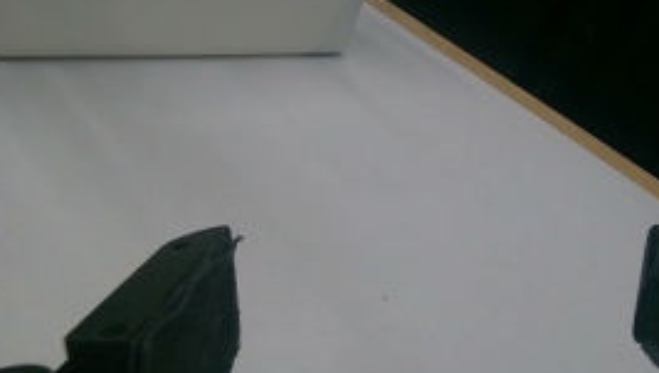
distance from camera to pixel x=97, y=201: 25.1 cm
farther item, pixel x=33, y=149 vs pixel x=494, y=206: Pixel x=494, y=206
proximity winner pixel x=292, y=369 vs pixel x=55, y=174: Pixel x=292, y=369
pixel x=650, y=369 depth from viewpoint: 24.6 cm
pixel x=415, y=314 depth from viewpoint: 23.9 cm
